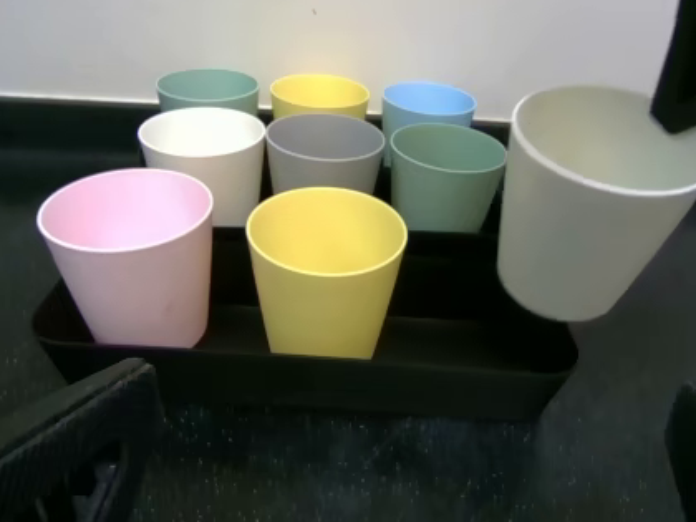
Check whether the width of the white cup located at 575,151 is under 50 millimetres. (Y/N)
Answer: N.
